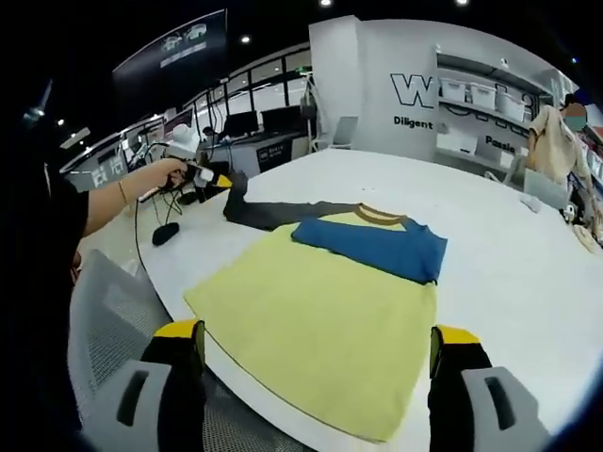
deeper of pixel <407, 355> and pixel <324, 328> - pixel <324, 328>
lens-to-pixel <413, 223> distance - 16.4 in
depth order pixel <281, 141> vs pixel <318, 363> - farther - pixel <281, 141>
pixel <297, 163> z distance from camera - 36.6 in
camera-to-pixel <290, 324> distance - 9.7 in
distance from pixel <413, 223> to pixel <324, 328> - 12.4 in
